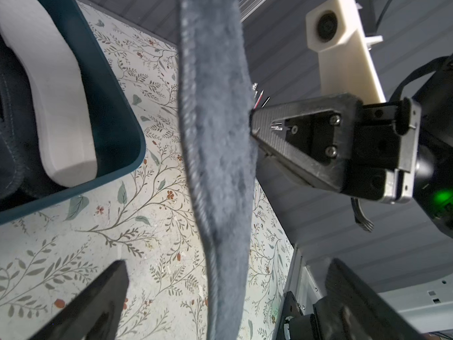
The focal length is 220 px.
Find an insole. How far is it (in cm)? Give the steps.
Position in the image: (31, 35)
Edges: (30, 87), (80, 71)
Span in the image = sqrt((80 - 30)^2 + (87 - 71)^2) = 52 px
Physical span ≈ 6.2 cm
Distance from the camera = focal length * physical span / span in the image = 220 * 6.2 / 52 = 26.2 cm
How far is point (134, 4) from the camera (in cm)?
52.6
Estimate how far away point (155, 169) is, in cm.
37.6
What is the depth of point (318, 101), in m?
0.144
